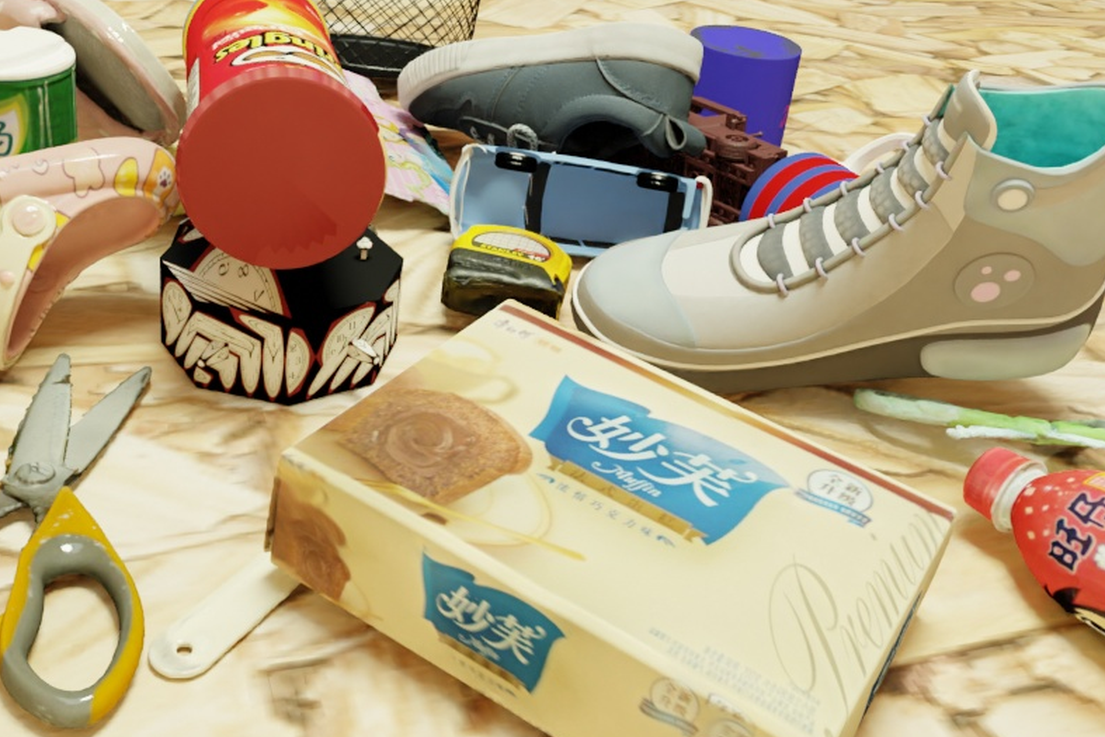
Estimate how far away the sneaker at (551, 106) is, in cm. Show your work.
Opposite edges: (396, 98), (704, 137)
Real span across the line of sight ~ 19.6 cm
Span in the image = sqrt((704 - 396)**2 + (137 - 98)**2) = 310 px
Focal length ~ 1290 px
Depth = focal length * real span / span in the image = 1290 * 19.6 / 310 = 81.6 cm
